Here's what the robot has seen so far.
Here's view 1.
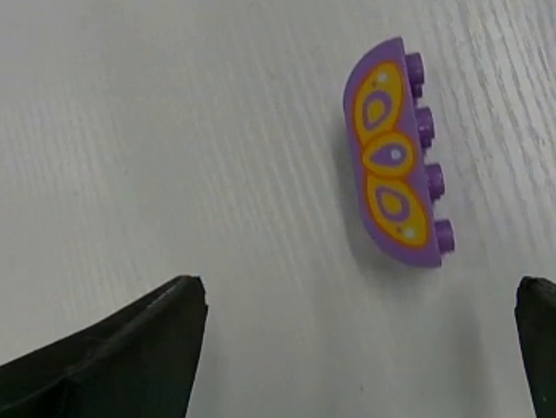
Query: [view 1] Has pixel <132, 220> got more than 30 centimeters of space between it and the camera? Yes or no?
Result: No
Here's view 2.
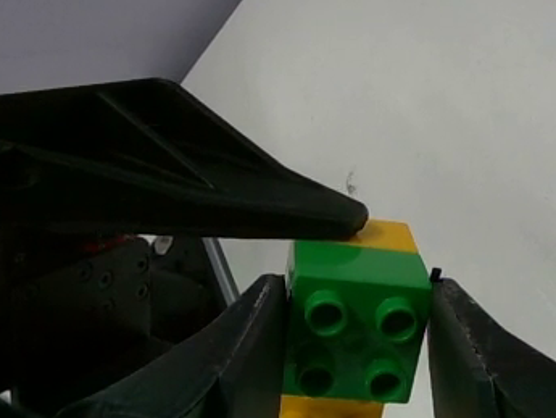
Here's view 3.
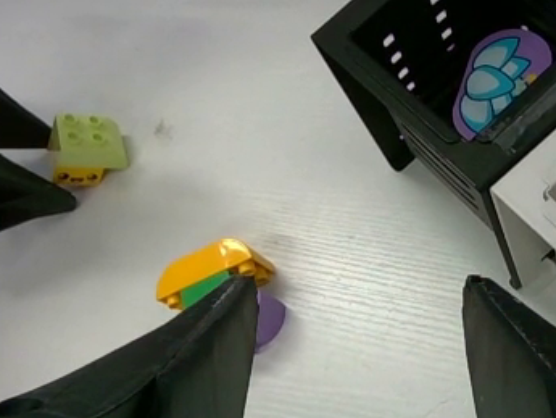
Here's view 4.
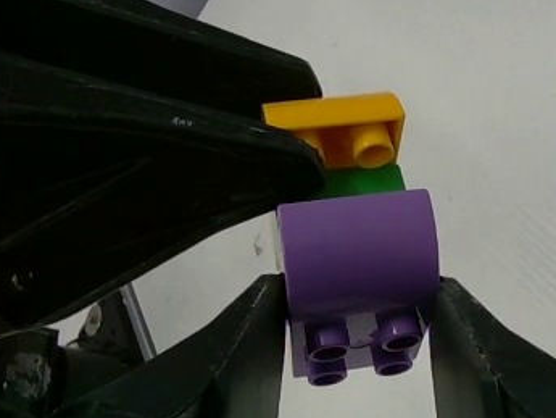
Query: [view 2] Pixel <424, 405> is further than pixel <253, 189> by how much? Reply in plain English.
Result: Close to 22.6 centimeters.
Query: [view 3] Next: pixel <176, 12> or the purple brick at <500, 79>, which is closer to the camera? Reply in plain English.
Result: That's the purple brick at <500, 79>.
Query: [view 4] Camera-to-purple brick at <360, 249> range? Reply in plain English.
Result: Depth: 12.8 centimeters.
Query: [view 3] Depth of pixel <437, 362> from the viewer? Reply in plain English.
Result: Depth: 32.2 centimeters.
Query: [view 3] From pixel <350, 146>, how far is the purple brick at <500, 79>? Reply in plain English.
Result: I'd say 13.1 centimeters.
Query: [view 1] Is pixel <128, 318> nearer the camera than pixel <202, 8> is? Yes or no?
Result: Yes
